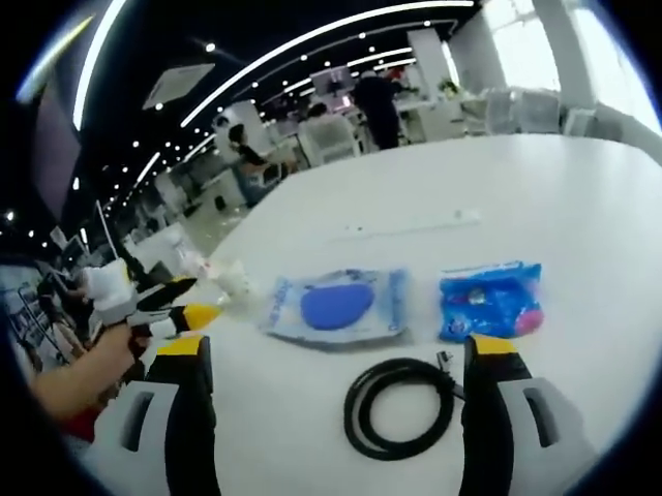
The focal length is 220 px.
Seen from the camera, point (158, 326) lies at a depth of 17.7 centimetres.
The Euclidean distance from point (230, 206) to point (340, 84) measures 350.0 centimetres.
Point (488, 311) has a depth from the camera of 18.8 centimetres.
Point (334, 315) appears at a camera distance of 27.5 centimetres.
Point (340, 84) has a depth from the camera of 255.9 centimetres.
